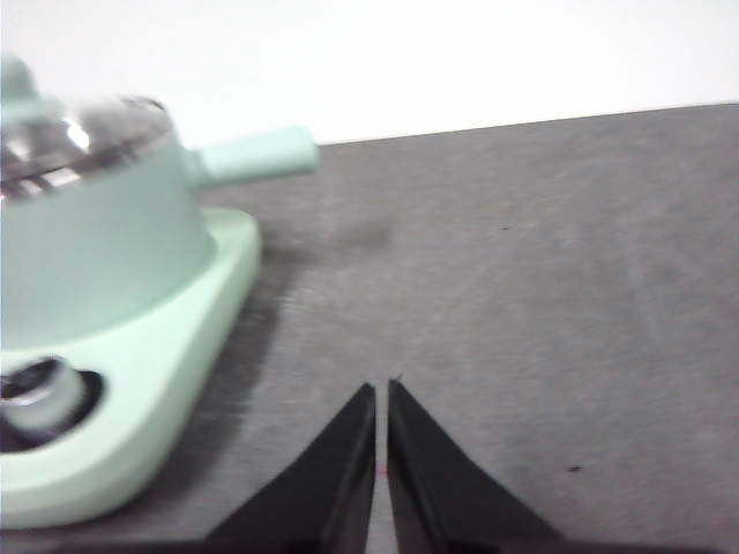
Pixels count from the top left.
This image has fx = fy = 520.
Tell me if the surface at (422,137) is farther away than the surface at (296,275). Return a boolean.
True
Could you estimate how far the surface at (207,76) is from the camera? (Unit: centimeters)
68.2
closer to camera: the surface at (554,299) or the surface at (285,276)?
surface at (554,299)
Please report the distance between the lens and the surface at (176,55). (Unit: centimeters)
67.0
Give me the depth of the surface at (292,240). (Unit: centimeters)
48.3
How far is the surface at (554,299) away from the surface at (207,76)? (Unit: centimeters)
54.6
